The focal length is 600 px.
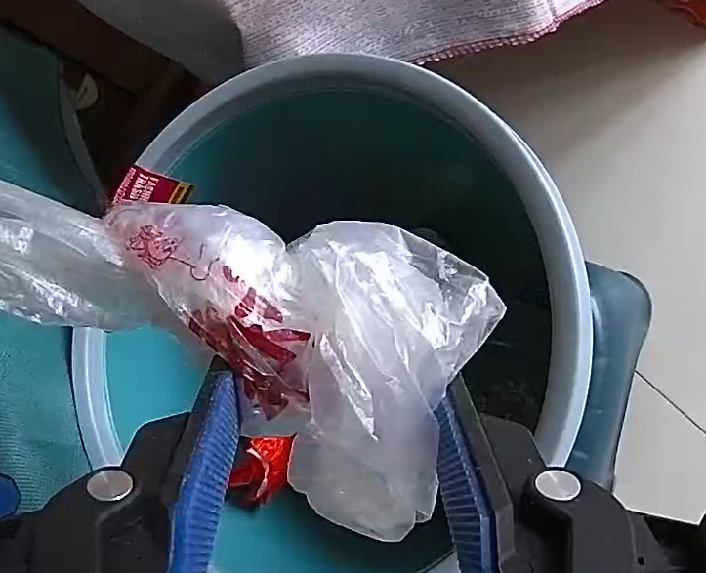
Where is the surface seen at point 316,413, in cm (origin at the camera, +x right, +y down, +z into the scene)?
(-0.7, 2.4, 11.1)

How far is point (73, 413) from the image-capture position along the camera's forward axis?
259 millimetres

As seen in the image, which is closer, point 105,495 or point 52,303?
point 105,495

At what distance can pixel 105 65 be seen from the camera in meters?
0.61

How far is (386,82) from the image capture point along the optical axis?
220 millimetres

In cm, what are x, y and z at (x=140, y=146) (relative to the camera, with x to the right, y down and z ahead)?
(-27.4, -17.6, 72.0)

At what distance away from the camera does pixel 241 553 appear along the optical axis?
0.810ft

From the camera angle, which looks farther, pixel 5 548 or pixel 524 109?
pixel 524 109

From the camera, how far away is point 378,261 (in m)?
0.12

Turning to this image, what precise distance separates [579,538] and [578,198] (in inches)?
22.77

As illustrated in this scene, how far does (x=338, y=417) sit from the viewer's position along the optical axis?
109mm

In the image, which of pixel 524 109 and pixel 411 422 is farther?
pixel 524 109

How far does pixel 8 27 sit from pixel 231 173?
0.41 m

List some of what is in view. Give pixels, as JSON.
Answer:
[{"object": "crumpled clear plastic bag", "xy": [341, 308]}]

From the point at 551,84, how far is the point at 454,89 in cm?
48.7

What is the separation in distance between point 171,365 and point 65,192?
0.609 feet

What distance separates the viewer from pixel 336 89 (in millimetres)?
237

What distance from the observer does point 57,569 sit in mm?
59
